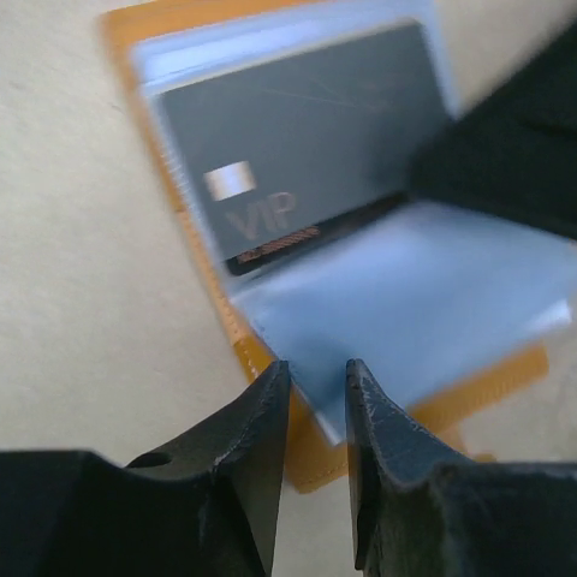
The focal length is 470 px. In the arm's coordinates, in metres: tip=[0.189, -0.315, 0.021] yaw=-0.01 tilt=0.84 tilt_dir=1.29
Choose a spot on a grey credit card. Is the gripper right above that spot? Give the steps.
Grey credit card: at (293, 141)
Where the gripper would land: (313, 368)
Gap right in the picture ≈ -0.010 m
Gap up in the picture ≈ 0.070 m
Picture right, in the arm's axes = (cos(yaw), sin(yaw)) = (cos(-0.01), sin(-0.01)) = (1.000, -0.010)
Picture up, in the arm's axes = (-sin(yaw), cos(yaw)) = (0.010, 1.000)
Move = gap right × picture right + gap up × picture up = -0.010 × (1.000, -0.010) + 0.070 × (0.010, 1.000) = (-0.009, 0.070) m
New position = tip + move = (0.189, -0.315) + (-0.009, 0.070) = (0.180, -0.245) m
Distance to move = √((-0.009)² + 0.070²) = 0.071 m
Lined up (within 0.02 m)? 0.071 ≥ 0.02, so no
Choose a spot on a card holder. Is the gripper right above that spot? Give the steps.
Card holder: at (315, 462)
Where the gripper would land: (313, 368)
Gap right in the picture ≈ 0.001 m
Gap up in the picture ≈ -0.034 m
Picture right, in the arm's axes = (cos(yaw), sin(yaw)) = (cos(-0.01), sin(-0.01)) = (1.000, -0.010)
Picture up, in the arm's axes = (-sin(yaw), cos(yaw)) = (0.010, 1.000)
Move = gap right × picture right + gap up × picture up = 0.001 × (1.000, -0.010) + (-0.034) × (0.010, 1.000) = (0.001, -0.034) m
New position = tip + move = (0.189, -0.315) + (0.001, -0.034) = (0.190, -0.349) m
Distance to move = √(0.001² + (-0.034)²) = 0.034 m
Lined up (within 0.02 m)? 0.034 ≥ 0.02, so no
